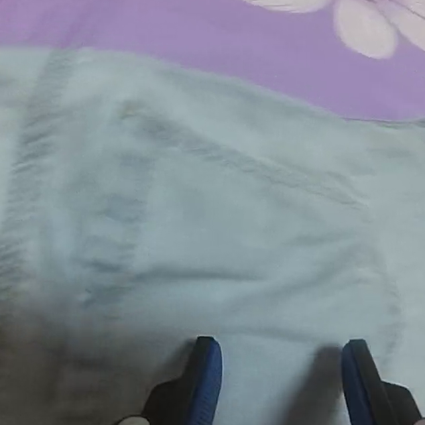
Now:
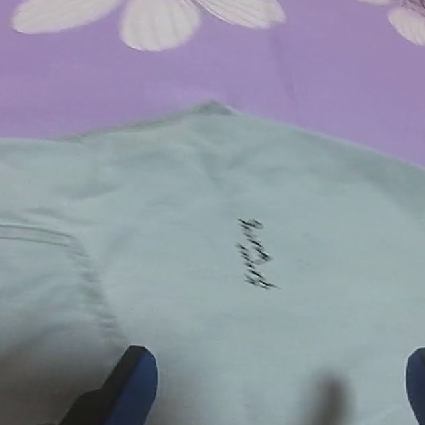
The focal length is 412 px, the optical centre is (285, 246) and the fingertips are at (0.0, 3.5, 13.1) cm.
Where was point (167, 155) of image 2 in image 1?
[411, 156]
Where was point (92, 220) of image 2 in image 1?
[367, 195]
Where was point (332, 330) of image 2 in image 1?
out of view
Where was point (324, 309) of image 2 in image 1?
out of view
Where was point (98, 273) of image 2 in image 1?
[378, 241]
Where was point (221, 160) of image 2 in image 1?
out of view
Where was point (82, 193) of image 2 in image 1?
[357, 170]
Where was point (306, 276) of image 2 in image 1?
out of view
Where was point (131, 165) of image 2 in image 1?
[383, 156]
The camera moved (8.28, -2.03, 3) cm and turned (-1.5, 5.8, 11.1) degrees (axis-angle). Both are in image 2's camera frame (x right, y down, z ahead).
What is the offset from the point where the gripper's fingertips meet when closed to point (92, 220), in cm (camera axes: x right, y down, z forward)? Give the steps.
Match in image 1: (367, 195)
Lens distortion: large, but it has little effect on this depth
Corrected for the turn = (367, 195) rotated by (1.5, -5.8, -11.1) degrees = (313, 174)
Disparity in x = 313 − 92 = 221 px
Pixels from centre = 313 − 285 = 28 px
Depth = (focal length × move right − pixels from centre × move ahead) ÷ disparity = (412 × 8.28 − 28 × 3) ÷ 221 = (3411.36 − 84) ÷ 221 = 3327.36 ÷ 221 = 15.1 cm
Right of the camera ≈ -7.7 cm
Down from the camera ≈ -1.0 cm
Offset = (right, down, depth) − fingertips = (-7.7, -1.0, 15.1) − (0.0, 3.5, 13.1) = (-7.7, -4.5, 2.0) cm
Between the fingers? no
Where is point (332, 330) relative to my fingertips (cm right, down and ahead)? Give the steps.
Match in image 1: out of view, so can't triangulate
Depth ≈ 17.1 cm
Right of the camera = (x − centre x) × depth ÷ focal length = (332 − 285) × 17.1 ÷ 412 = 2.0 cm
Down from the camera = (y − centre y) × depth ÷ focal length = (330 − 246) × 17.1 ÷ 412 = 3.5 cm
Offset = (right, down, depth) − fingertips = (2.0, 3.5, 17.1) − (0.0, 3.5, 13.1) = (2.0, 0.0, 4.0) cm
Between the fingers? no
